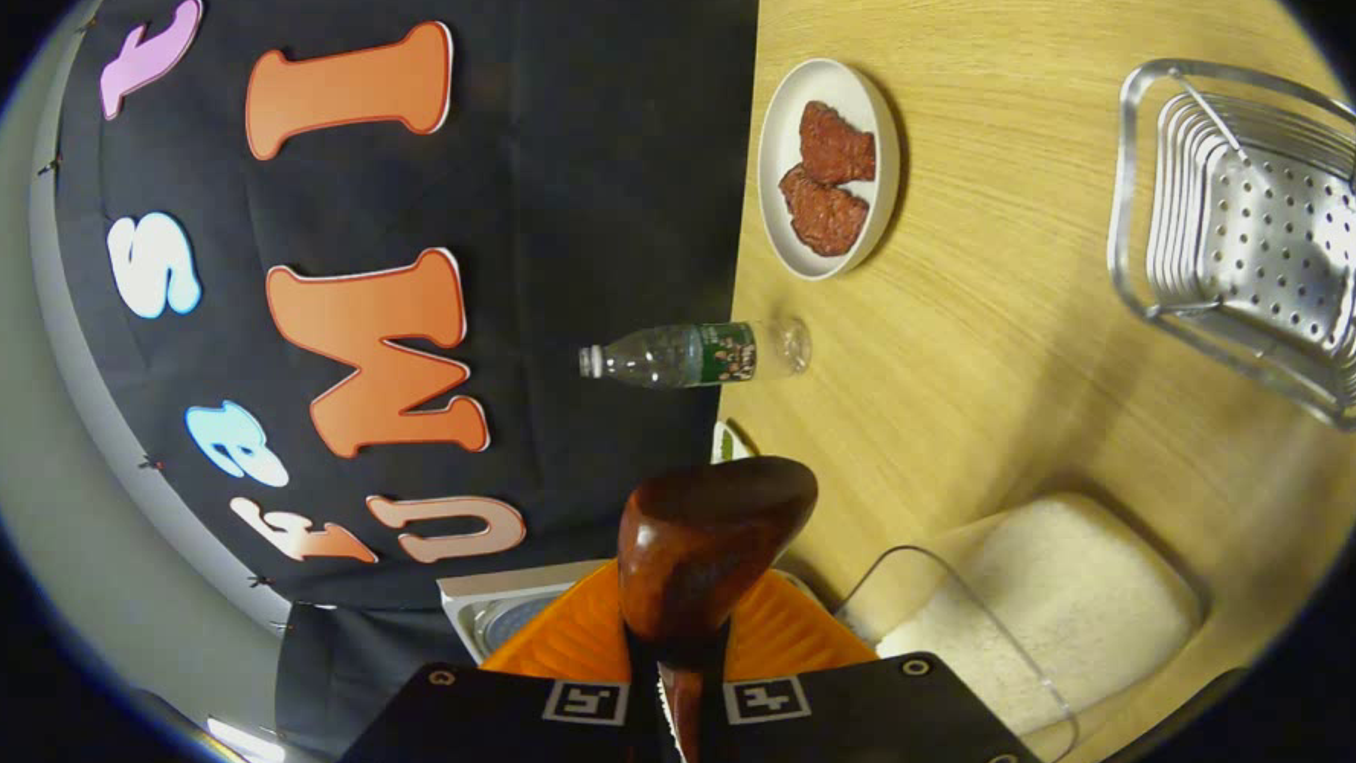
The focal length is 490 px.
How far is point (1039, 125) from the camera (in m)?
0.174
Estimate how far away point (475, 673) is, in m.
0.064
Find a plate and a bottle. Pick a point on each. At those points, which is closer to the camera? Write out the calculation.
Plate: pixel (825, 84), depth ≈ 34.0 cm
Bottle: pixel (690, 354), depth ≈ 41.4 cm
Depths: 34.0 < 41.4
Closer: plate
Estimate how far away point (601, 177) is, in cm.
55.7
